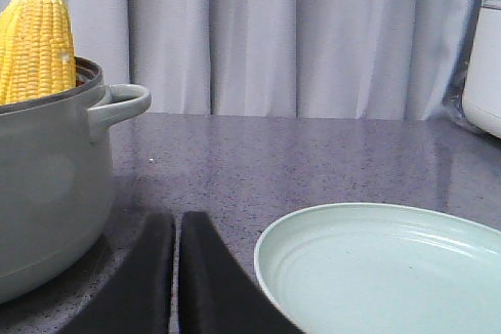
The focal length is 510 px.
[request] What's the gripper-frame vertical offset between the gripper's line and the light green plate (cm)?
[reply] 15.3 centimeters down
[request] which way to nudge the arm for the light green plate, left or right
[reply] right
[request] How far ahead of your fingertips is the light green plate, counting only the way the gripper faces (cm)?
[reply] 17.7 centimeters
